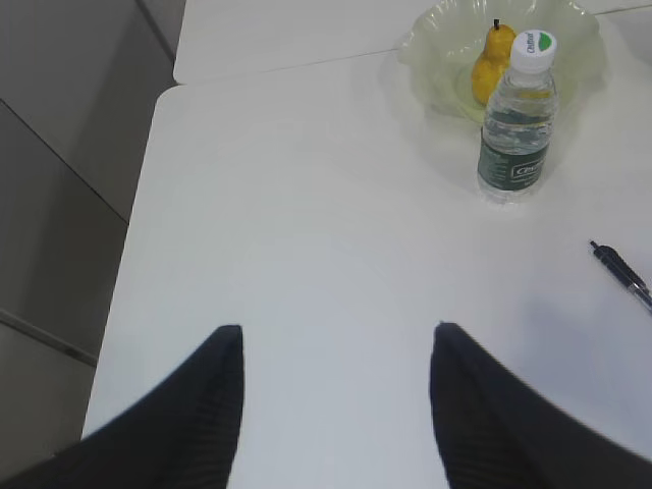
TCP aim correction toward the bottle @ (522, 107): Right: 0.155 m, up: 0.017 m
the pen @ (607, 255) fingertip range: 0.421 m
the bottle @ (522, 107) depth estimate: 0.412 m
